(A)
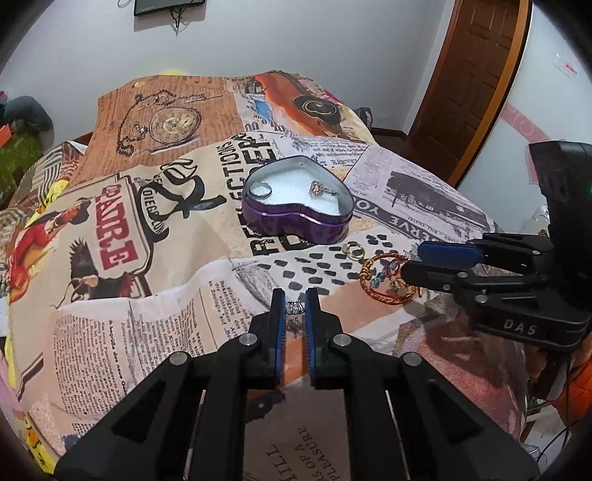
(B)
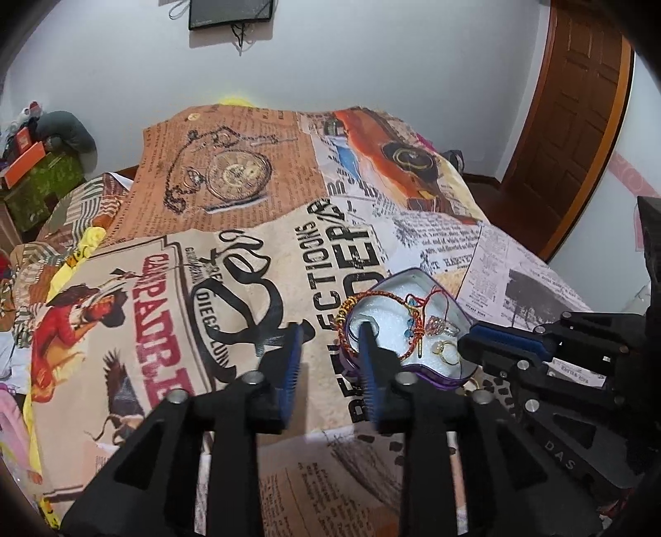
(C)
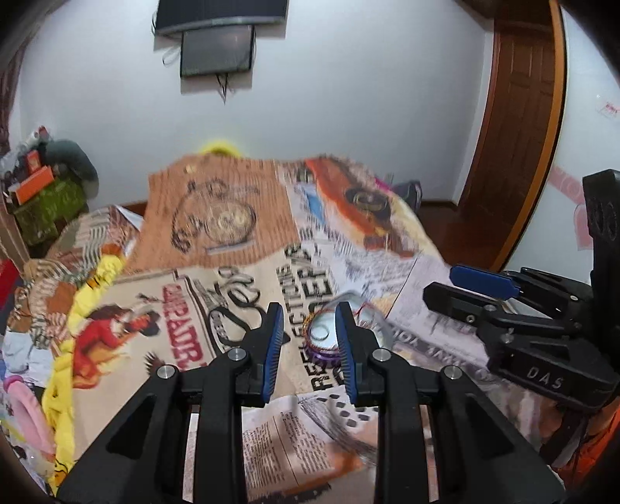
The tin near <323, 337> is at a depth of 25.3 cm.
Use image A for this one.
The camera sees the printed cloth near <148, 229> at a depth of 19.8 cm.
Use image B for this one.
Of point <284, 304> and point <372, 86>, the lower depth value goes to point <284, 304>.
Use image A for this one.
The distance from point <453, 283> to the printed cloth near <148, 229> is 26.5 cm.
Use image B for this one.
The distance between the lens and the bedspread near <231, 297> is 21.9 cm.
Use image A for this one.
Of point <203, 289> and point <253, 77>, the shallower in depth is point <203, 289>.
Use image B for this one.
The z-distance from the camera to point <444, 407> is 6.5 cm.
